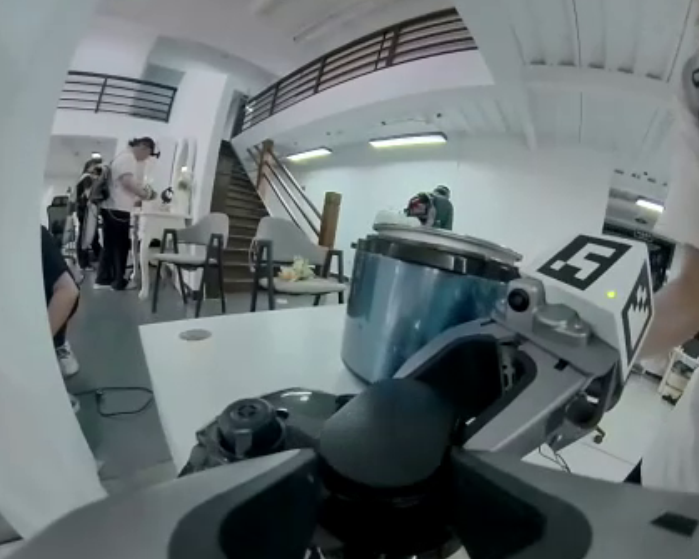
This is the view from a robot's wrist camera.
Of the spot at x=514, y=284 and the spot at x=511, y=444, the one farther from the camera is the spot at x=514, y=284.
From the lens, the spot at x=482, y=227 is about 2.98m away.
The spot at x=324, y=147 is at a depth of 4.27m.
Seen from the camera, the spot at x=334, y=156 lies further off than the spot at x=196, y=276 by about 2.46m.
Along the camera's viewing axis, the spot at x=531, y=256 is 2.58m out.
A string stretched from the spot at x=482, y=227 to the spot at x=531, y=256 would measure 0.70m.
